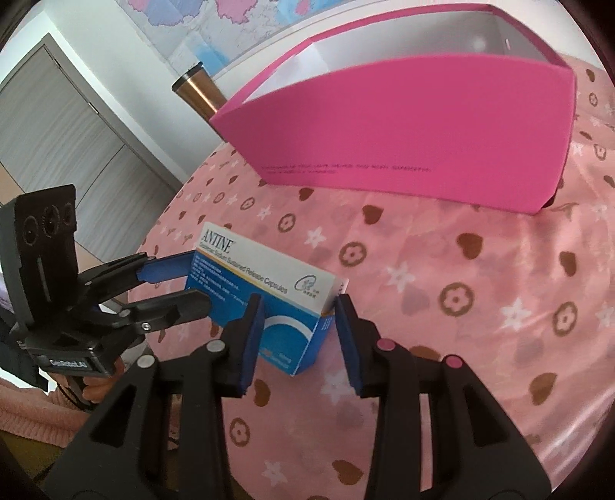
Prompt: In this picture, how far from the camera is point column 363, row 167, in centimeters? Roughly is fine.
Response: 17 cm

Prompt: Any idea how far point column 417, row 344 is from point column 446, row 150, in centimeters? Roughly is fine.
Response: 11 cm

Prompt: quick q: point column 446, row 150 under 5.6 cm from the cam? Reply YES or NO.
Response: NO

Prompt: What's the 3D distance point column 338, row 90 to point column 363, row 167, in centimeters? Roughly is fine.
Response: 7 cm

